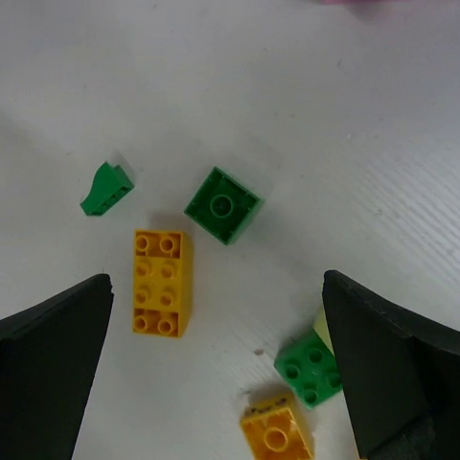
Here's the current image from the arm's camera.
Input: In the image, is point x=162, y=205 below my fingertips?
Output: no
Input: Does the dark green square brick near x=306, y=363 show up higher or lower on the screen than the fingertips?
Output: lower
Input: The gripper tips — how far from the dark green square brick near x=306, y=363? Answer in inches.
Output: 3.4 in
